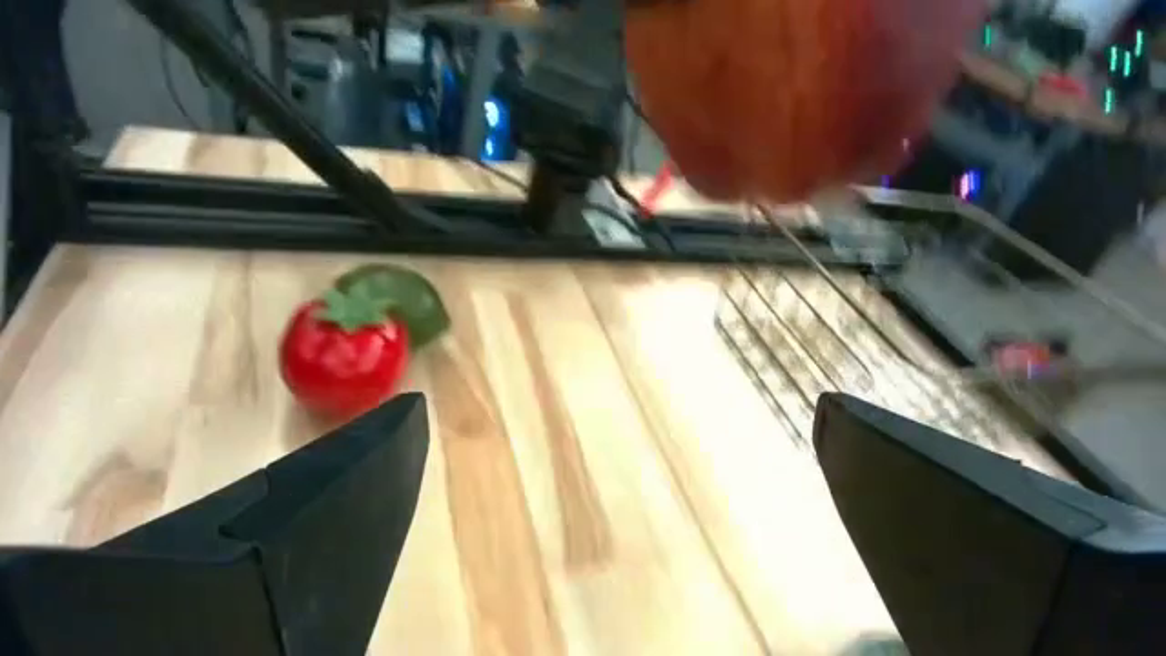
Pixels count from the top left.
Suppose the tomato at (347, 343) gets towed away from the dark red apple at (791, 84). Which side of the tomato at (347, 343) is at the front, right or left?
left
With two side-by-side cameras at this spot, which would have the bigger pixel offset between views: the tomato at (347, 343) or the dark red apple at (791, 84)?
the dark red apple
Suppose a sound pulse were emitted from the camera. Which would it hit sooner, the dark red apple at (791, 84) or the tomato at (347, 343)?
the dark red apple
